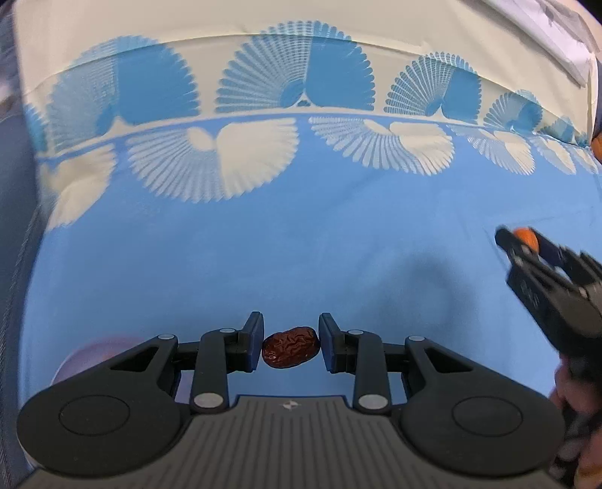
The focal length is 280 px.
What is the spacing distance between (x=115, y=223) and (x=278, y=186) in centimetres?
23.1

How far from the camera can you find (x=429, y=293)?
0.288 metres

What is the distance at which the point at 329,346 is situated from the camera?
4.18 inches

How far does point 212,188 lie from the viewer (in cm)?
35.9

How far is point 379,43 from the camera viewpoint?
368 millimetres

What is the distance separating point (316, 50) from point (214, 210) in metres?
0.305

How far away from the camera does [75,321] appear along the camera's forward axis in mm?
245

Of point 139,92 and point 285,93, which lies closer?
point 139,92

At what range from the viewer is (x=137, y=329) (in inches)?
9.96

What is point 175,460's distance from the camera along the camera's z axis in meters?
0.039

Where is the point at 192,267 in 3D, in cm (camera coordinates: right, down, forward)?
(-11.2, 1.8, 29.7)

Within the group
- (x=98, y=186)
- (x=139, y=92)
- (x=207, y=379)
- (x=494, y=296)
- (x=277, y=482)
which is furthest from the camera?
(x=98, y=186)

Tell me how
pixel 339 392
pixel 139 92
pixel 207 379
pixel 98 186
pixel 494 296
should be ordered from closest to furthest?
1. pixel 207 379
2. pixel 339 392
3. pixel 494 296
4. pixel 139 92
5. pixel 98 186

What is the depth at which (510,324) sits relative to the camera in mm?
263

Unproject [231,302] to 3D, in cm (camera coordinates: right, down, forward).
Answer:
(-6.3, 5.3, 27.8)

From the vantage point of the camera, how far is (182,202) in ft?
1.131

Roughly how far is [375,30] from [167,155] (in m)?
0.404

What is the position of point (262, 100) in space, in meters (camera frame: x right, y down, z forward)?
(-0.049, -0.242, 0.404)

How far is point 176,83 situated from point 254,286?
32.6 centimetres

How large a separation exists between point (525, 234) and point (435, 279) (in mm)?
133

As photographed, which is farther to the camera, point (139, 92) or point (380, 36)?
point (380, 36)

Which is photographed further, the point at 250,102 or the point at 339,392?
the point at 250,102

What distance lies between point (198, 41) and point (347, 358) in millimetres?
437
